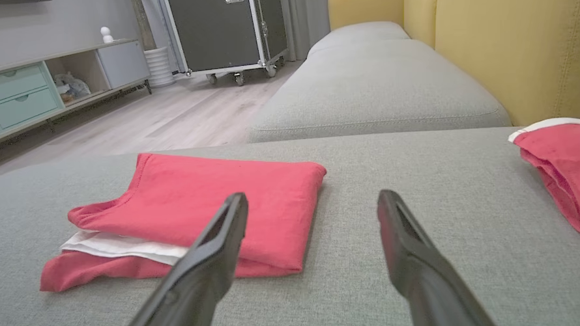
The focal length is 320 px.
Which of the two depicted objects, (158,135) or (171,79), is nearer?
(158,135)

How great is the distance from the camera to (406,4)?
228.6 centimetres

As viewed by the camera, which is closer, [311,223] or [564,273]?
[564,273]

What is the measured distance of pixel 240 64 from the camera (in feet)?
8.979

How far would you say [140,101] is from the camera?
2.841 metres

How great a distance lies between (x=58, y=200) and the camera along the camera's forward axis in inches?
16.20

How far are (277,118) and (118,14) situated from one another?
10.663ft

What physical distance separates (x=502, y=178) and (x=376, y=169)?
4.77 inches

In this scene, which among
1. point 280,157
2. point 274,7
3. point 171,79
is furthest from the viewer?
point 171,79

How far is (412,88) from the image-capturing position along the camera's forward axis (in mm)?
687

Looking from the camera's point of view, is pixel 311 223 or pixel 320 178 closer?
pixel 311 223

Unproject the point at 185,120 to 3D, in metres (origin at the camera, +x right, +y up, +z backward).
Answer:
(-0.659, 0.267, -2.083)

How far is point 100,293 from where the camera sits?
9.79 inches

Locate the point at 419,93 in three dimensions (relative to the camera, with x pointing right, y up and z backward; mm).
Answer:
(269, 145, -657)

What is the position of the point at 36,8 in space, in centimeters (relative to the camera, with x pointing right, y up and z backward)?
(-185.8, 113.7, -242.5)

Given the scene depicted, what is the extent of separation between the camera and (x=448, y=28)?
118.8cm

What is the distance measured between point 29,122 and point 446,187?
95.88 inches

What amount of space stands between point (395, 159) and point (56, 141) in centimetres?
239.5

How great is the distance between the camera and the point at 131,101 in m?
2.901

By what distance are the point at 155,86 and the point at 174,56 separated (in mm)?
451

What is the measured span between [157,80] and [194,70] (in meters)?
0.725

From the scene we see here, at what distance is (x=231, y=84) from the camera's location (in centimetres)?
295.0

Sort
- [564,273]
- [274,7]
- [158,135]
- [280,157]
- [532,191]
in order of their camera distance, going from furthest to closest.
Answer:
[274,7] > [158,135] > [280,157] > [532,191] > [564,273]
